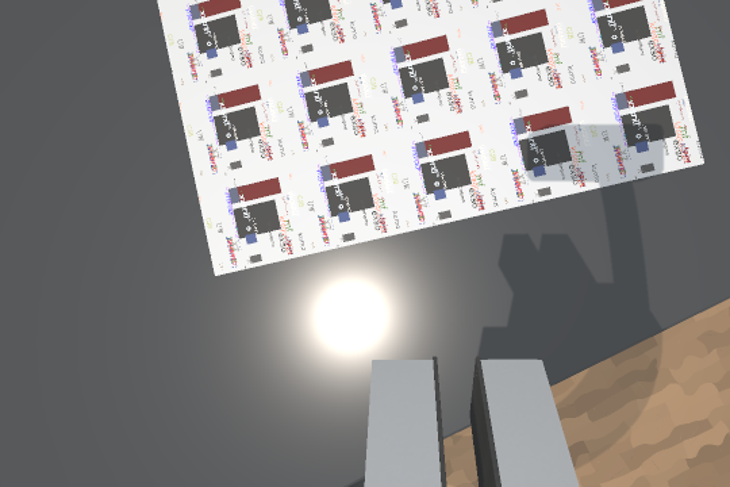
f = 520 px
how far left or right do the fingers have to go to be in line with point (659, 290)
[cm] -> Close to 13.8 cm right.
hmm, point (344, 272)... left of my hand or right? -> Left, judging by the image.
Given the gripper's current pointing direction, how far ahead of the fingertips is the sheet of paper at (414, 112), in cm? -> Approx. 23.1 cm.
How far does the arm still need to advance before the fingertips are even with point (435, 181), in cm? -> Estimated 20.6 cm.
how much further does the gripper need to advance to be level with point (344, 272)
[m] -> Point (344, 272) is 0.178 m ahead.
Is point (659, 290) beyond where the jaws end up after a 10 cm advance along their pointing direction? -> Yes
